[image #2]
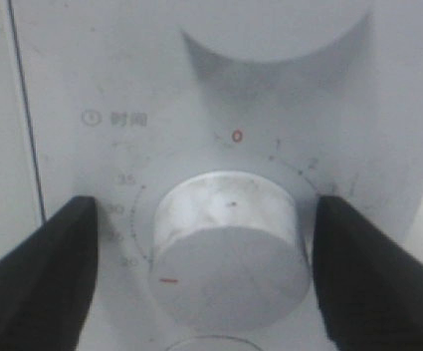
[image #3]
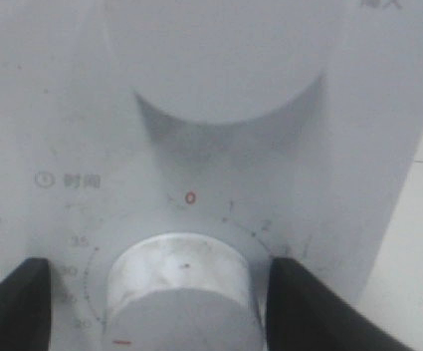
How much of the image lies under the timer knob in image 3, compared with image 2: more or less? Less
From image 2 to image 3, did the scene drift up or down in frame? Down
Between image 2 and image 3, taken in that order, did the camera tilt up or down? Up
